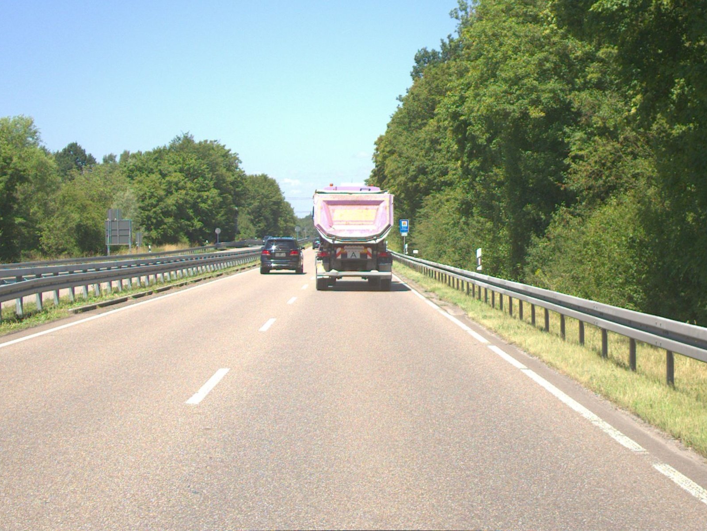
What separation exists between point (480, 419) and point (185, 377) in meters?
5.01

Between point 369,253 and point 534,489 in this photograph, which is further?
point 369,253

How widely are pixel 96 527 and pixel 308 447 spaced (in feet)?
11.7

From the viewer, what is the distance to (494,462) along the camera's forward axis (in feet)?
35.3

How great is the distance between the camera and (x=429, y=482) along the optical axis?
9.82 metres

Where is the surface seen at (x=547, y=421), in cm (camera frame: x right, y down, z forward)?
(171, 136, 1332)

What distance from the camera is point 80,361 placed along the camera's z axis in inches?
773

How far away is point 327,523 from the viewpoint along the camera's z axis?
8429 mm

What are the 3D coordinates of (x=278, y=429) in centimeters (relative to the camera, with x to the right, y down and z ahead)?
(-63, 136, 1274)

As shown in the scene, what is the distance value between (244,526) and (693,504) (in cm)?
273

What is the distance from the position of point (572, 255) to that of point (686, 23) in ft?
57.8

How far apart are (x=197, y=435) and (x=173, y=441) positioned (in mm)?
532

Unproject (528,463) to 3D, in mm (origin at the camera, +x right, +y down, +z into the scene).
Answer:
(1246, 1401, 10796)

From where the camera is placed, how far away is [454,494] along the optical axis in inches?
372

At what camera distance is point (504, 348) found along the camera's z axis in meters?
22.1

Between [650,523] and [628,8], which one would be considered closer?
[650,523]

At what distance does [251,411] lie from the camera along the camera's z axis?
13.9 metres

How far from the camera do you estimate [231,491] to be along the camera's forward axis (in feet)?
30.9

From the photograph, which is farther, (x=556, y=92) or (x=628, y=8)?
(x=556, y=92)

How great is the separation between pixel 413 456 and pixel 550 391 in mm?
5149

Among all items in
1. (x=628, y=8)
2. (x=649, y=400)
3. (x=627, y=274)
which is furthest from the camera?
(x=627, y=274)

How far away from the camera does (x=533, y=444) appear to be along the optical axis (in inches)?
462

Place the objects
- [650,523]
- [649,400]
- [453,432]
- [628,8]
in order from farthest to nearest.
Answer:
[628,8], [649,400], [453,432], [650,523]
